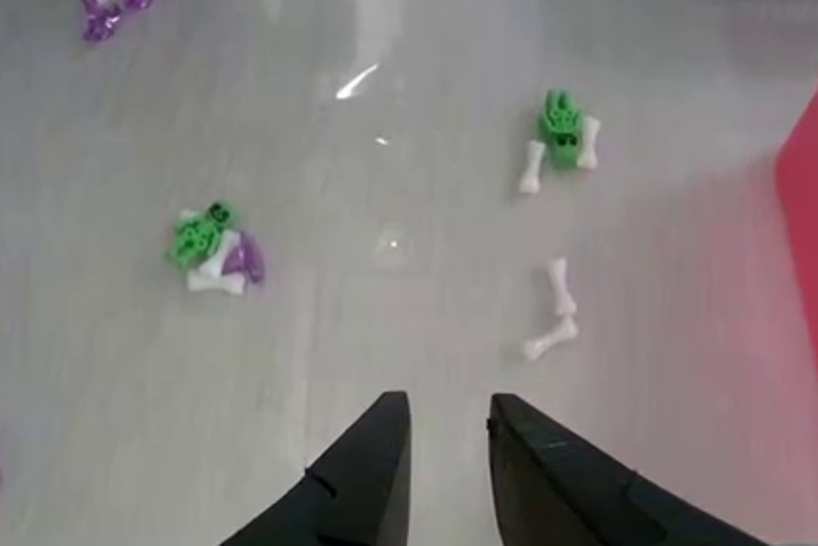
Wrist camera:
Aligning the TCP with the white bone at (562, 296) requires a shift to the right.
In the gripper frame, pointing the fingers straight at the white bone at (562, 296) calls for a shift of 0.053 m to the right and 0.024 m down.
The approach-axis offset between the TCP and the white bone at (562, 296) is 0.149 m.
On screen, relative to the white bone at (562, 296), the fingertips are lower.
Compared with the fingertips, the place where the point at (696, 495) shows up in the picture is lower.
